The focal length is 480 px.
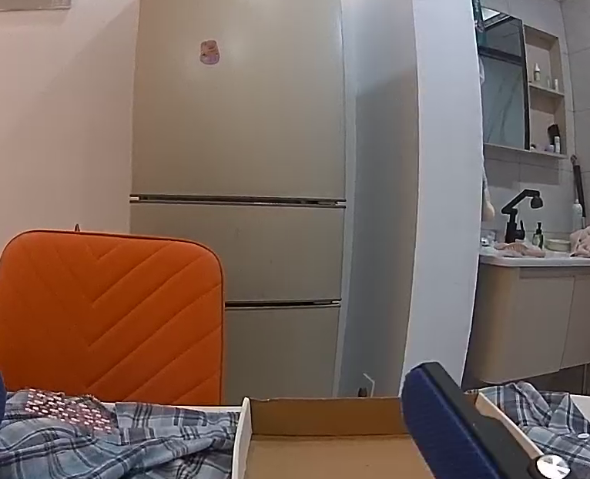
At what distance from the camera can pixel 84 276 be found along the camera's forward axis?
0.58 meters

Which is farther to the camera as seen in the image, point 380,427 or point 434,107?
point 434,107

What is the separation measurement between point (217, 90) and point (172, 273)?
615mm

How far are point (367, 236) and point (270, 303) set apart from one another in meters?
0.60

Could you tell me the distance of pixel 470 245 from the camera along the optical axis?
4.477ft

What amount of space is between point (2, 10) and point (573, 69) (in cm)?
254.8

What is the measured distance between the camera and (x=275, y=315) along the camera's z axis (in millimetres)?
1130

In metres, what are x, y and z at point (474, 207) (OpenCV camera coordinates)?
(0.546, -0.091, 1.360)

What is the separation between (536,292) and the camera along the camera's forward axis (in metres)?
1.44

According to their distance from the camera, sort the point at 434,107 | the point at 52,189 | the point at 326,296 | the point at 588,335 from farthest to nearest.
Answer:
the point at 588,335
the point at 52,189
the point at 434,107
the point at 326,296

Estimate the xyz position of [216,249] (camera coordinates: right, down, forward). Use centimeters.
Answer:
(-18.1, 2.2, 108.1)

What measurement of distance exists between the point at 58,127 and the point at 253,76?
2.512ft

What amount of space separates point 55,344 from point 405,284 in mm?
1026

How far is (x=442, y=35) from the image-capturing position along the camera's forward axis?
1300mm

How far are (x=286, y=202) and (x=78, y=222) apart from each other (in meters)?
0.77

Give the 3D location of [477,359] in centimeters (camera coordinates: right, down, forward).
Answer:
(63.9, 40.4, 151.3)

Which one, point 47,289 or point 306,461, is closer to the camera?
point 306,461

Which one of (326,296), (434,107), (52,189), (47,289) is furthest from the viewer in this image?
(52,189)

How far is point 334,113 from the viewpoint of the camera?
1.14m

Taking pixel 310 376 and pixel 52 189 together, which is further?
pixel 52 189

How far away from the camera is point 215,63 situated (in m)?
1.05

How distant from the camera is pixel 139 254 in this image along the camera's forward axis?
592mm

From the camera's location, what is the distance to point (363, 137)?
5.433 ft
